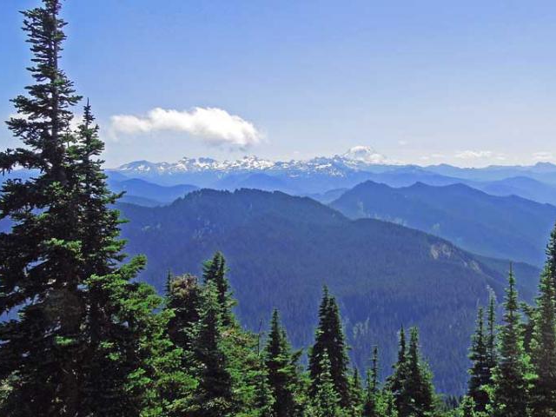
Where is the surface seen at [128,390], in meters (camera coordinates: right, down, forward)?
(-4.71, 5.73, 14.15)

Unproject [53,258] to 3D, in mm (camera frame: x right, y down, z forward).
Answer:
(-7256, 1615, 14525)

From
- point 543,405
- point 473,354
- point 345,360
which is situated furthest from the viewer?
point 345,360

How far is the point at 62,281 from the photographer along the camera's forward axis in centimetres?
1479

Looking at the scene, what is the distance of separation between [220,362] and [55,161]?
10.1 meters

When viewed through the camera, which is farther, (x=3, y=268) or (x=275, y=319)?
(x=275, y=319)

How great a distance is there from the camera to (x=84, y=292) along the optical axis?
48.9 feet

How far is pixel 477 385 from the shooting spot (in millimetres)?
34748

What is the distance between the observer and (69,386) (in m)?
14.2

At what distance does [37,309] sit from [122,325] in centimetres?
261

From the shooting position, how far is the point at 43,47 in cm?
1571

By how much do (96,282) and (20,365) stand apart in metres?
3.20

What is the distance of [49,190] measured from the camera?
1481 cm

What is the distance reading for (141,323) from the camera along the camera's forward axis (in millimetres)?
15092

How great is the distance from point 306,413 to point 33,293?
2241 centimetres

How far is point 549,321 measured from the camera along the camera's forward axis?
2088cm

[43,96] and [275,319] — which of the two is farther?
[275,319]

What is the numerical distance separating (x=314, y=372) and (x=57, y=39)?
38265mm

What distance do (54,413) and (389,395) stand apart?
34324 mm

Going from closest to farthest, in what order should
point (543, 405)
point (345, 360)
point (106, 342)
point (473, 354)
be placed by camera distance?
1. point (106, 342)
2. point (543, 405)
3. point (473, 354)
4. point (345, 360)

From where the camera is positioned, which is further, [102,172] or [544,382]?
[544,382]

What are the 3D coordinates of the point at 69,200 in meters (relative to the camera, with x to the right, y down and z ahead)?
(-6.98, -0.27, 15.03)

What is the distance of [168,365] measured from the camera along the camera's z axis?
52.7ft
